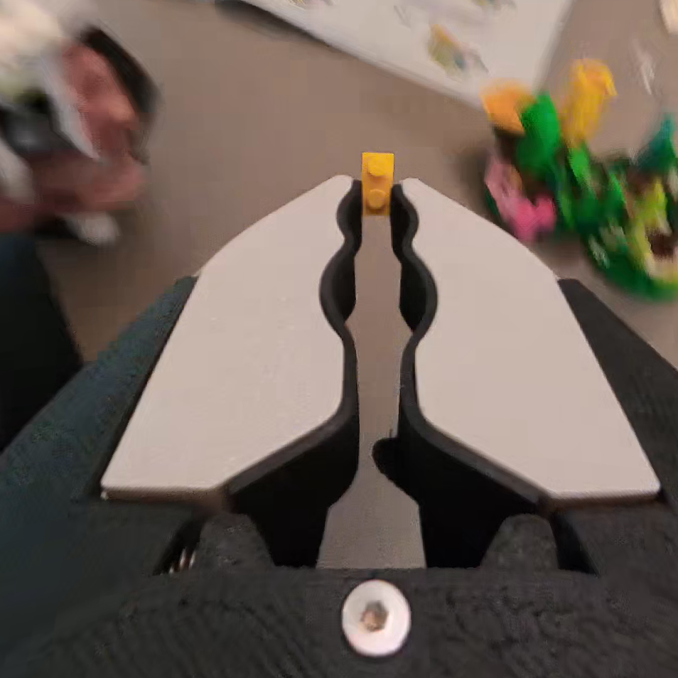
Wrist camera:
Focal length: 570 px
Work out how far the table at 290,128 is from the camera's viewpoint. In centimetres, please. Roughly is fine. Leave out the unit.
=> 28
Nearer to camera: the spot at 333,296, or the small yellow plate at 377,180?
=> spot at 333,296
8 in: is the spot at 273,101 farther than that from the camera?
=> yes
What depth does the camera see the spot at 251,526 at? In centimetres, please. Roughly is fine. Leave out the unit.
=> 7
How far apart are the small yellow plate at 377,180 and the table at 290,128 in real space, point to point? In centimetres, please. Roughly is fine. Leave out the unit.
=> 17
